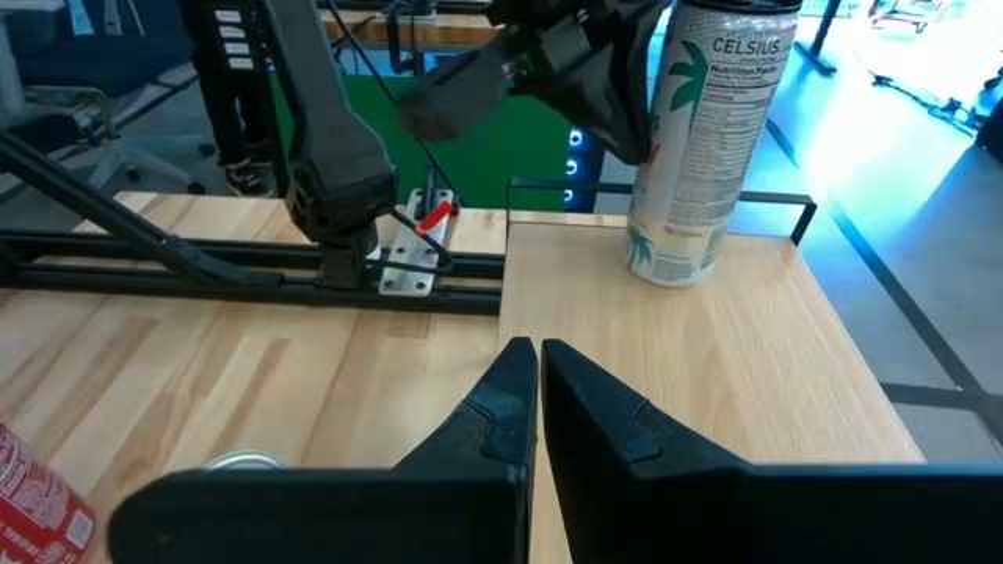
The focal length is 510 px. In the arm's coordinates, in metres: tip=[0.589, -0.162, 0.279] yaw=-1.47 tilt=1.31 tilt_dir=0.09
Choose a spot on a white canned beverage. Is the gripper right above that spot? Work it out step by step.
White canned beverage: at (729, 38)
Where the gripper would land: below the image
Gap right in the image ≈ 0.087 m
Gap up in the image ≈ 0.160 m
Image right, in the arm's axes = (cos(yaw), sin(yaw)) = (cos(-1.47), sin(-1.47)) = (0.101, -0.995)
Image up, in the arm's axes = (-sin(yaw), cos(yaw)) = (0.995, 0.101)
Move = gap right × image right + gap up × image up = 0.087 × (0.101, -0.995) + 0.160 × (0.995, 0.101) = (0.168, -0.070) m
New position = tip + move = (0.589, -0.162) + (0.168, -0.070) = (0.757, -0.232) m
Distance to move = √(0.168² + (-0.070)²) = 0.182 m
Lined up (within 0.02 m)? 0.182 ≥ 0.02, so no
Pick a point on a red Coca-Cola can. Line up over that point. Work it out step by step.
Red Coca-Cola can: at (47, 517)
Where the gripper would land: below the image
Gap right in the image ≈ -0.264 m
Gap up in the image ≈ 0.079 m
Image right, in the arm's axes = (cos(yaw), sin(yaw)) = (cos(-1.47), sin(-1.47)) = (0.101, -0.995)
Image up, in the arm's axes = (-sin(yaw), cos(yaw)) = (0.995, 0.101)
Move = gap right × image right + gap up × image up = -0.264 × (0.101, -0.995) + 0.079 × (0.995, 0.101) = (0.052, 0.271) m
New position = tip + move = (0.589, -0.162) + (0.052, 0.271) = (0.641, 0.109) m
Distance to move = √(0.052² + 0.271²) = 0.276 m
Lined up before the move (within 0.02 m)? 0.276 ≥ 0.02, so no
